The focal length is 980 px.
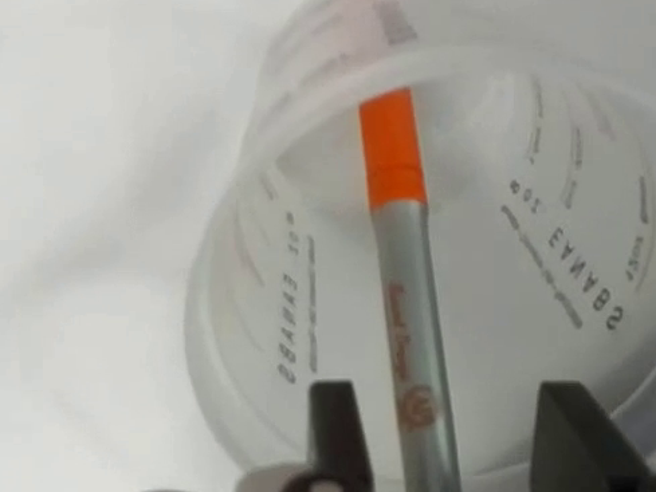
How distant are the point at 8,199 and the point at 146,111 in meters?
0.05

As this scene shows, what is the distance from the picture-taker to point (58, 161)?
10.27 inches

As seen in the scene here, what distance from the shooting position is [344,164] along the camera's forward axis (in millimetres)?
273

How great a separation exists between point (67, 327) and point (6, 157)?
5.5 cm

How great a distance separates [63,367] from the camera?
29.1 cm

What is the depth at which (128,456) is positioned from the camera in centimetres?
30.9

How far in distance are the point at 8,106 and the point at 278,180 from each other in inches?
2.90

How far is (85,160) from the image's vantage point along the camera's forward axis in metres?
0.26

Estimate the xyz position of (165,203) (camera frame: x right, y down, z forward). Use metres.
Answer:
(-0.045, -0.012, 0.269)

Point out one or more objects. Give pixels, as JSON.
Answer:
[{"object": "silver-and-orange marker pen", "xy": [415, 317]}, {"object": "clear graduated cup", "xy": [533, 268]}]

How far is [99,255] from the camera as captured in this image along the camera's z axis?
0.900 feet

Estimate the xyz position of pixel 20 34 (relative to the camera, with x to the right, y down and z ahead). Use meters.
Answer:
(-0.076, -0.052, 0.245)

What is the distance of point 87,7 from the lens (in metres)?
0.24

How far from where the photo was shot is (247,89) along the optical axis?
25.6 centimetres
